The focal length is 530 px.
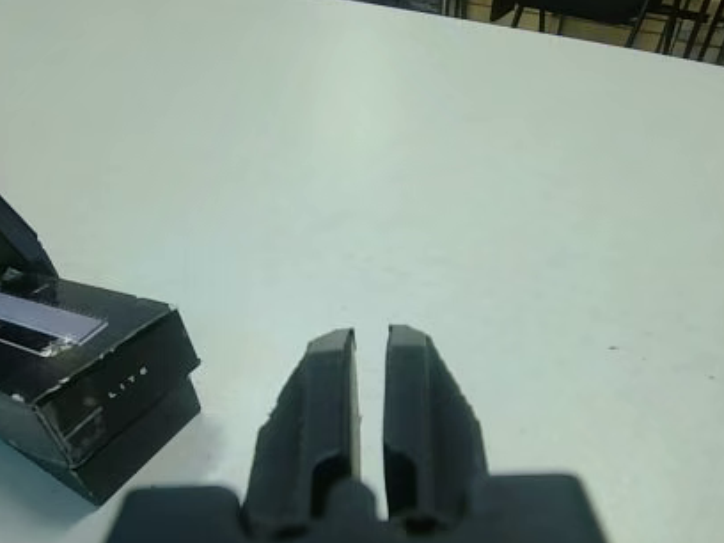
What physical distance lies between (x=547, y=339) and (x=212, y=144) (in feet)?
0.861

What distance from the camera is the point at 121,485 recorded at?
170 millimetres

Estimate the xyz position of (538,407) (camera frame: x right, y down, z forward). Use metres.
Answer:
(0.069, 0.052, 0.199)

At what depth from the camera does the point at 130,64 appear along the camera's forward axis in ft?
1.658

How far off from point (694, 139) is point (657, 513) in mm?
304

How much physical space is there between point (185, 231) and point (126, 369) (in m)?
0.144

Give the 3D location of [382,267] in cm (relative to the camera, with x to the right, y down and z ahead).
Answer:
(1.0, -0.2, 27.0)

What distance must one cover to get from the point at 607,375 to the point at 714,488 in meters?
0.056

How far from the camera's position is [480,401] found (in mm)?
201

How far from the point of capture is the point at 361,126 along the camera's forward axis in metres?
0.400

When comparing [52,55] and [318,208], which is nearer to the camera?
[318,208]

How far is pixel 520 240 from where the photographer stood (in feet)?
0.940

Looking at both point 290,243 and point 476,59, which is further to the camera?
point 476,59

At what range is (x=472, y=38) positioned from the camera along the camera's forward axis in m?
0.552

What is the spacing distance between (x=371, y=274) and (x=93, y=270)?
13.9 cm

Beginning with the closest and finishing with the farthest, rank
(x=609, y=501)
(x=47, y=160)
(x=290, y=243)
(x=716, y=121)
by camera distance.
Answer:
(x=609, y=501), (x=290, y=243), (x=47, y=160), (x=716, y=121)

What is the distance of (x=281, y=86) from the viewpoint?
45.9 cm

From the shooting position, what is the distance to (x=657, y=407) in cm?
19.8

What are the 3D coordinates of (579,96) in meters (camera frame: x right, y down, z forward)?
(0.170, -0.135, 0.439)

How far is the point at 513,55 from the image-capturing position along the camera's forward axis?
1.671 feet

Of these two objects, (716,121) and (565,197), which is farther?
(716,121)

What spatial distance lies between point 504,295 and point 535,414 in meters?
0.071

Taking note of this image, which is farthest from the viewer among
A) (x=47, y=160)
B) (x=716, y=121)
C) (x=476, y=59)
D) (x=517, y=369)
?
(x=476, y=59)
